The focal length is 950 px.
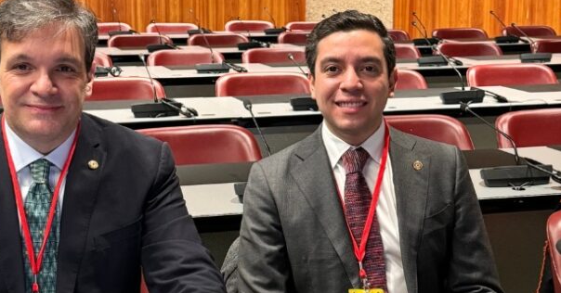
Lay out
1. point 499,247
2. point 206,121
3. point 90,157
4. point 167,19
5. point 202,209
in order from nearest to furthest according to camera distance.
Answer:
point 90,157 → point 202,209 → point 499,247 → point 206,121 → point 167,19

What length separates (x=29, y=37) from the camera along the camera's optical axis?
6.08 feet

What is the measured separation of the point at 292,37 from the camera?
923cm

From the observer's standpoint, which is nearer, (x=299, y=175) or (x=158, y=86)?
(x=299, y=175)

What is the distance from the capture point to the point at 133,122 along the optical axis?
4511 mm

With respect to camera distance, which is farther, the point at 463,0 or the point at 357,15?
the point at 463,0

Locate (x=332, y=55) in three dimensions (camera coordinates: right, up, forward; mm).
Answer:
(132, 231, 2404)

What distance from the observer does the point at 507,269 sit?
12.3 ft

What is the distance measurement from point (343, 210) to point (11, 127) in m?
0.83

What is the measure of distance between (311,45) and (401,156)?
1.23 ft

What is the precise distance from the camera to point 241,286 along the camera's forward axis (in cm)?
231

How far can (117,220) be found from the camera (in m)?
2.01

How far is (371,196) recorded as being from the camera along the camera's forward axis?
2350 mm

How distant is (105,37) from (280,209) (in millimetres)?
8096

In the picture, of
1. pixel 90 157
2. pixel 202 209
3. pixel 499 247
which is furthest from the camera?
pixel 499 247

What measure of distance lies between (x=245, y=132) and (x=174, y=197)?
1576 mm

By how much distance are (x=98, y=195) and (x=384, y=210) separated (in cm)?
73

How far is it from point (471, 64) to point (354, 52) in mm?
5108

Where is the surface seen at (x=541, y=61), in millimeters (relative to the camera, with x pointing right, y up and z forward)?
(2067, 671, 7581)

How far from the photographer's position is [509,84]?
19.8ft

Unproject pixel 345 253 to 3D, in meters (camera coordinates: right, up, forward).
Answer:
(0.16, -0.26, 2.27)

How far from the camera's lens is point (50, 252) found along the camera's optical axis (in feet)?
6.44

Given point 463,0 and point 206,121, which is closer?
point 206,121
